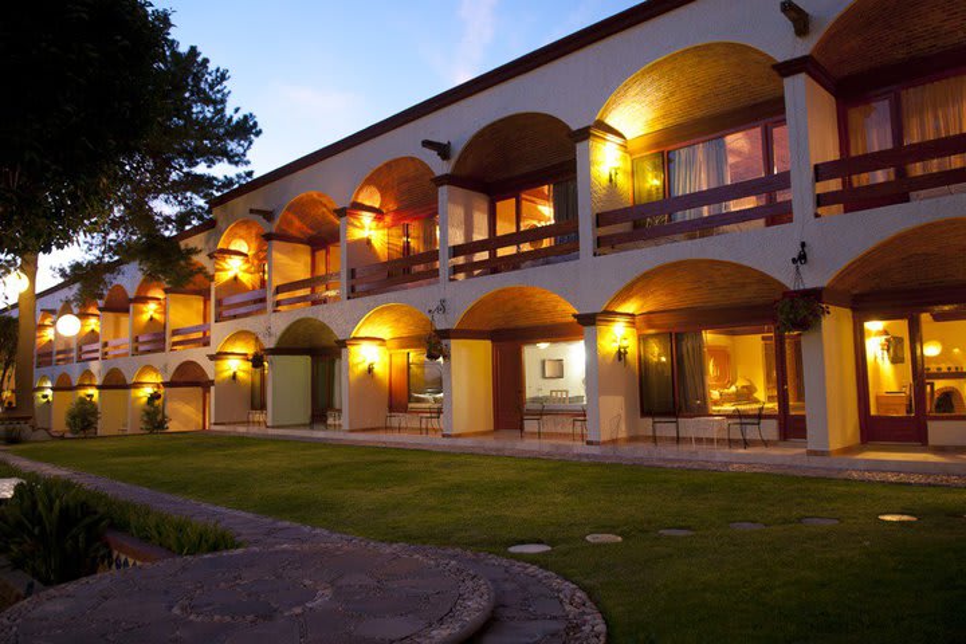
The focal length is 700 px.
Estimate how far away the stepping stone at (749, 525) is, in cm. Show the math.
Edge pixels: (729, 525), (765, 526)
True size ≈ 39.4 cm
Size in pixels = √((765 - 729)² + (526 - 525)²) = 36 px
Depth = focal length × true size / size in pixels = 700 × 39.4 / 36 = 766.1 cm
